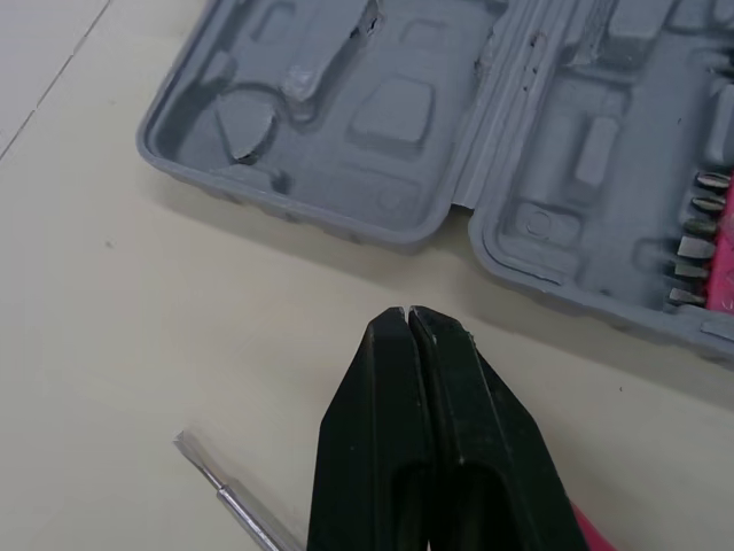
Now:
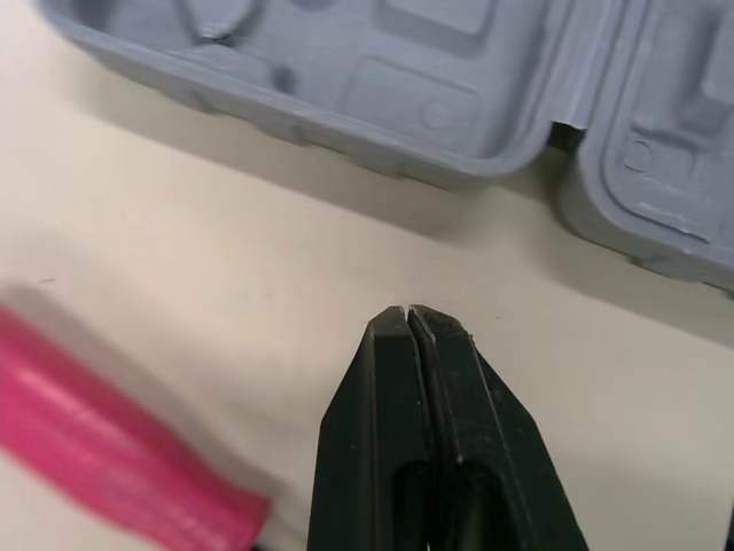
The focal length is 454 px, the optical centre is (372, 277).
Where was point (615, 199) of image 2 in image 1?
moved
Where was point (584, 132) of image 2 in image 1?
moved
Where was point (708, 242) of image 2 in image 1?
moved
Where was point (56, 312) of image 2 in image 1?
hidden
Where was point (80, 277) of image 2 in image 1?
hidden
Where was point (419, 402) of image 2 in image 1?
on the gripper
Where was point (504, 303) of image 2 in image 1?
out of view
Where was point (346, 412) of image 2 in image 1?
on the gripper
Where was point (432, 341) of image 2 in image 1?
on the gripper
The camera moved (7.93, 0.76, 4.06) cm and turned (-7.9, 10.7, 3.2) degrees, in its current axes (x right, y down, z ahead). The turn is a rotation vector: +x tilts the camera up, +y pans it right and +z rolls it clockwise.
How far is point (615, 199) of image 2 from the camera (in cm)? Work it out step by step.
Same point in image 1: it moved, so can't triangulate
Depth ≈ 9.5 cm
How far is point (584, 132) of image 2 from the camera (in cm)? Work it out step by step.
Same point in image 1: it moved, so can't triangulate
Depth ≈ 9.7 cm
